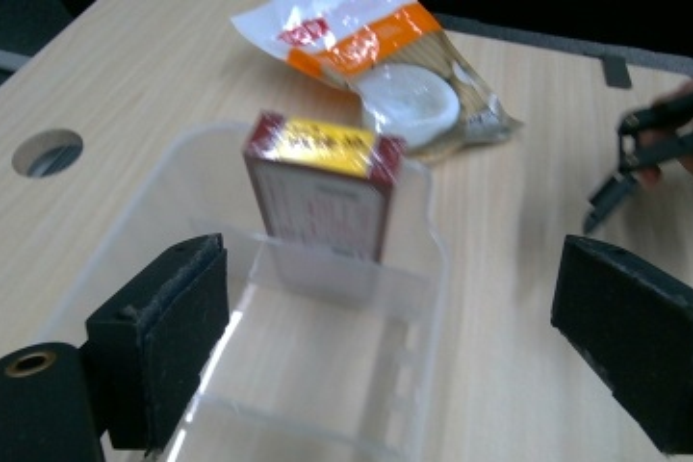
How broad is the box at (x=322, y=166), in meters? Roughly 0.056 m.
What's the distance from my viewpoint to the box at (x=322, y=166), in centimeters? Maybe 15.4 cm.
